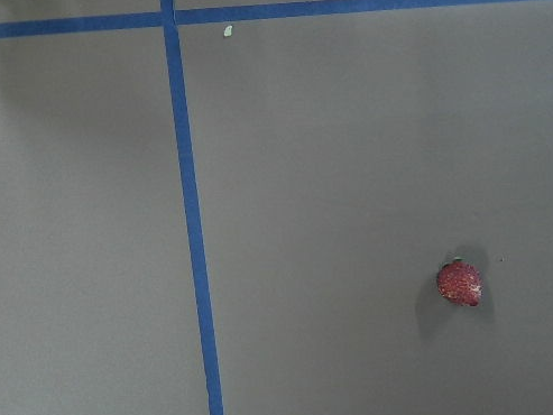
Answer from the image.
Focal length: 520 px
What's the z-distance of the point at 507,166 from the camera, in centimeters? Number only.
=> 38.5
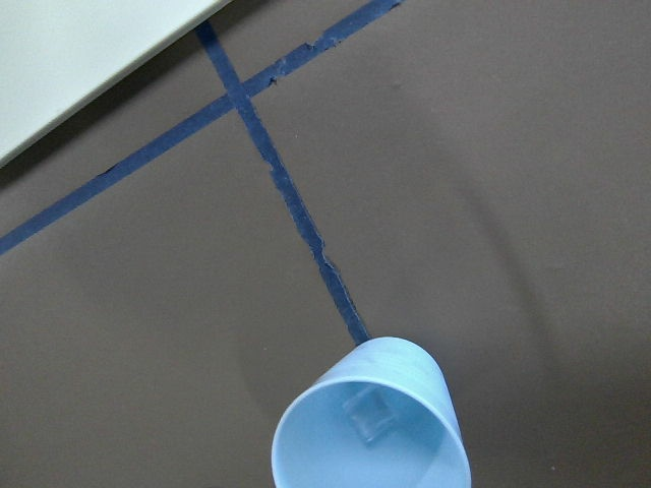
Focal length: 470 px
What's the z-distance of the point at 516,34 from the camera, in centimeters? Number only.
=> 23.4
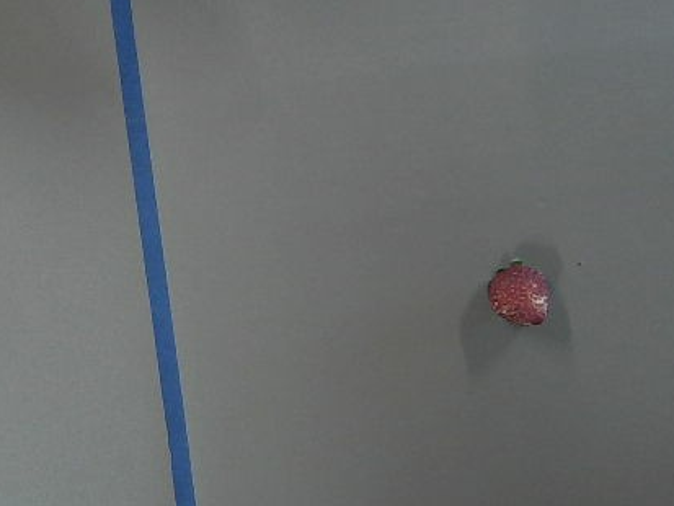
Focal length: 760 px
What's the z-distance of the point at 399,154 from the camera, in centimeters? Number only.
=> 39.5
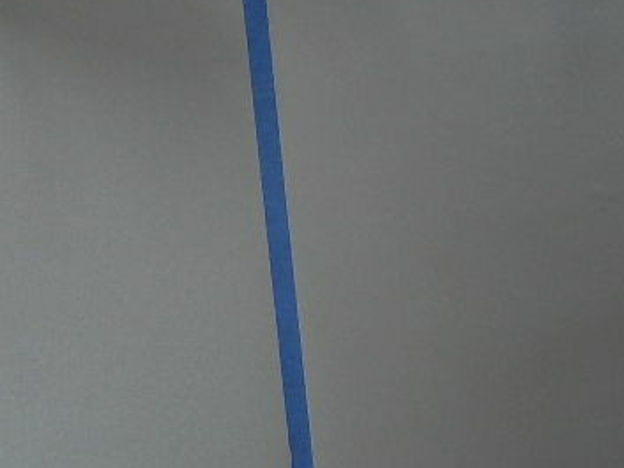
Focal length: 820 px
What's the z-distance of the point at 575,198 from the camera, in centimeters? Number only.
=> 35.9
